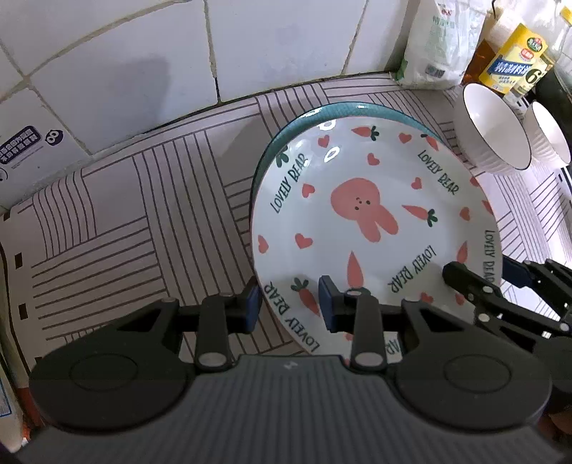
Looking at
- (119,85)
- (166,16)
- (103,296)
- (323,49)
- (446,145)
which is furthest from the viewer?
(446,145)

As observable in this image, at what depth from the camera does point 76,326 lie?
0.527 ft

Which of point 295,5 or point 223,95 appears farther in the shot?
point 223,95

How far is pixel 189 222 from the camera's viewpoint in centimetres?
20.6

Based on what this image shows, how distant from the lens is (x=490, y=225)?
17.0 cm

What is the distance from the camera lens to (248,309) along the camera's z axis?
99 millimetres

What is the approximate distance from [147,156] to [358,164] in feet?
0.62

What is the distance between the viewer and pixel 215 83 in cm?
20.7

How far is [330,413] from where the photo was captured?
43mm

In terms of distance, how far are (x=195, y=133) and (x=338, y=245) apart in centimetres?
16.8

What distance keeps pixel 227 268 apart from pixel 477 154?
269 millimetres

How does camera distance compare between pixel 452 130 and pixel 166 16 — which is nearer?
pixel 166 16

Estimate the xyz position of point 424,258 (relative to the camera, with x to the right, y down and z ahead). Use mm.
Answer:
(103, 23, 183)

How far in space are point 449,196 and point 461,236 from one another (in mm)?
34

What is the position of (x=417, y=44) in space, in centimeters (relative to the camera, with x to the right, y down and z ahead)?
(14.1, -20.2, 21.3)

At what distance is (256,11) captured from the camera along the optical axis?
0.15 m

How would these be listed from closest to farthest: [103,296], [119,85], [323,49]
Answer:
[119,85], [103,296], [323,49]

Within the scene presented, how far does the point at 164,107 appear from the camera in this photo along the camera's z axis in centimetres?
20.2

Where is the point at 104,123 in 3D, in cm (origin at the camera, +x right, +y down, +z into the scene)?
(-16.3, -9.2, 17.7)

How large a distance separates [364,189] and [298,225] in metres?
0.06

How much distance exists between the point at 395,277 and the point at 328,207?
7.2 centimetres

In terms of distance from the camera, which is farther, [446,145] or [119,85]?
[446,145]

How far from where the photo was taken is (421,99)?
0.28 meters
